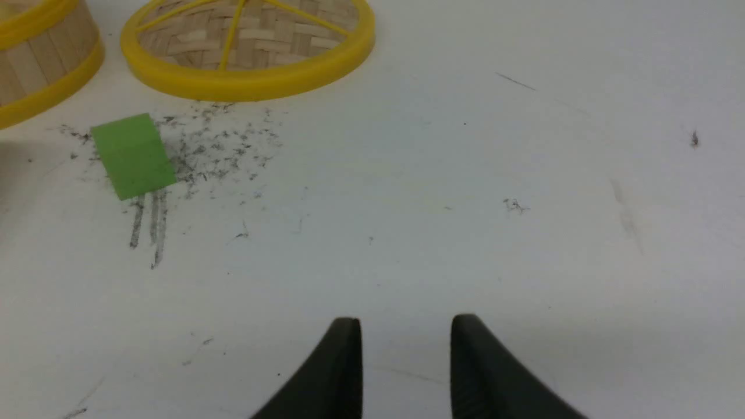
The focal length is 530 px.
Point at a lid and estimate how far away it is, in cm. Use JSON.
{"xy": [249, 52], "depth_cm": 41.7}
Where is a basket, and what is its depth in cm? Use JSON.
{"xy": [34, 64], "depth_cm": 38.2}
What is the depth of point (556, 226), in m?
0.305
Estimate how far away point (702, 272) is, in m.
0.279
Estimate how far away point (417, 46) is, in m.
0.474
